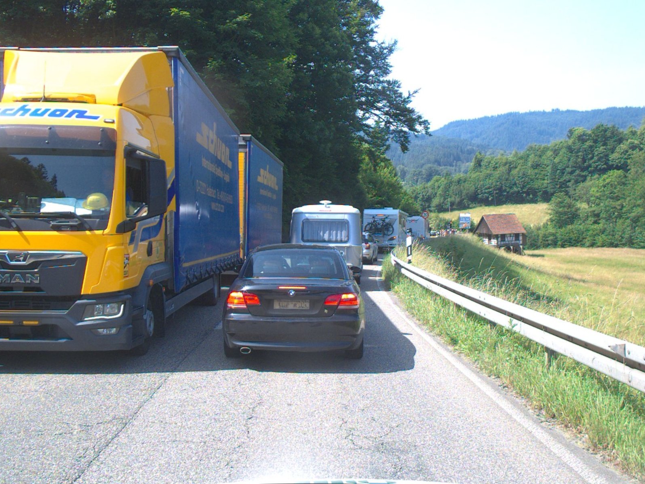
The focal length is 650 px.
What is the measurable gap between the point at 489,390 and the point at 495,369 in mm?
744

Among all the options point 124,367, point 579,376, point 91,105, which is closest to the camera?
point 579,376

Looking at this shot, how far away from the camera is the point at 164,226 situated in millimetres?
9009

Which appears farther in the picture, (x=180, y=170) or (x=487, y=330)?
(x=180, y=170)

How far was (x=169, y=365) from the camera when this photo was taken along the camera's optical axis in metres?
7.60

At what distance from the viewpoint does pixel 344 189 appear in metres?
68.1

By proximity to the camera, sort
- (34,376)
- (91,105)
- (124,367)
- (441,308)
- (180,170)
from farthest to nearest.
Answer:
(441,308)
(180,170)
(91,105)
(124,367)
(34,376)

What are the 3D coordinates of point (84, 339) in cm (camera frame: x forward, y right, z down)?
(738, -271, 106)

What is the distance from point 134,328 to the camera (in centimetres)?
756

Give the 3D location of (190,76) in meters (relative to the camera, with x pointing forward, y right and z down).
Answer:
(10.23, -2.09, -2.49)

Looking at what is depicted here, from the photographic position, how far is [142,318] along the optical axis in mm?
8113

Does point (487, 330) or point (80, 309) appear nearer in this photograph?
point (80, 309)

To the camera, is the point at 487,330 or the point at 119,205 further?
the point at 487,330

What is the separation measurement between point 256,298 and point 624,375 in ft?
12.8

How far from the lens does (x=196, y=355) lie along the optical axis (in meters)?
8.14

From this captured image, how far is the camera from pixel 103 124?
7.72m

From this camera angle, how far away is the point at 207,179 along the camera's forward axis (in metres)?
11.7

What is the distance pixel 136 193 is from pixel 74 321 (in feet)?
6.20

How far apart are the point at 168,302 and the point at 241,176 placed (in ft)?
30.0

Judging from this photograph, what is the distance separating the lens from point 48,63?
9.11m

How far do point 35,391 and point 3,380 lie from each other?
0.82m

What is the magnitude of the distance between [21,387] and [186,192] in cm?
393

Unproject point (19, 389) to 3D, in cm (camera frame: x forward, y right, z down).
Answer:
(640, -300, 140)
